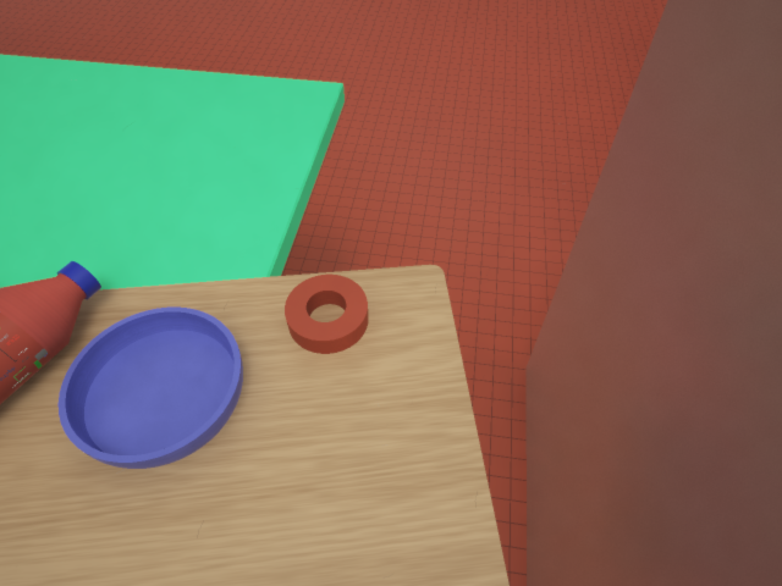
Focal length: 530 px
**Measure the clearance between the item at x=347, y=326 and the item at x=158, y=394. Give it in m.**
0.04 metres

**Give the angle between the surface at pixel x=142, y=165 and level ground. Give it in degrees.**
0°

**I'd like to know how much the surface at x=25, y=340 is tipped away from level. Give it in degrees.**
61°

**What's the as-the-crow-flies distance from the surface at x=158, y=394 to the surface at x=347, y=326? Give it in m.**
0.15 metres

